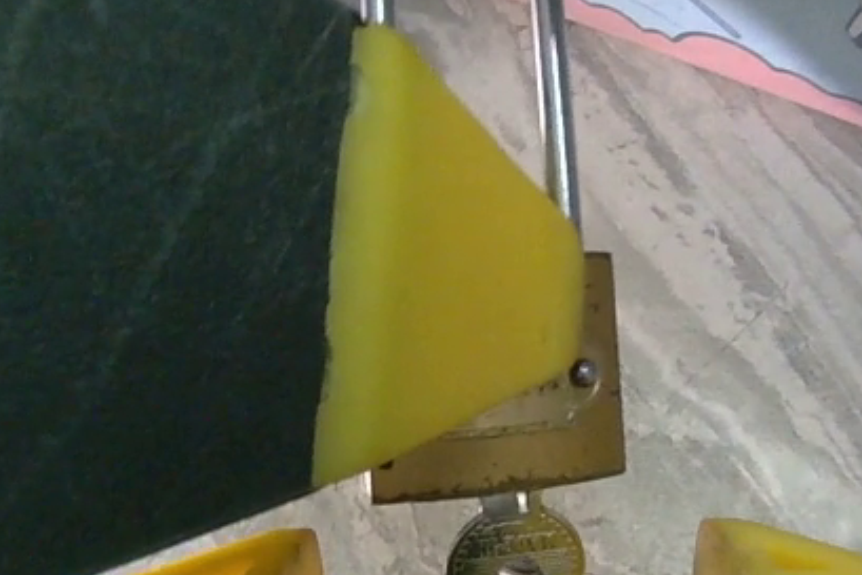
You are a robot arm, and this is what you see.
<question>If this photo were flipped upside down, would the padlock at column 595, row 380 appear below the key at column 513, row 565?</question>
<answer>yes</answer>
<question>Which side of the photo, top or bottom, should a crop start from so that the padlock at column 595, row 380 disappears before the key at column 513, row 565?</question>
<answer>top</answer>
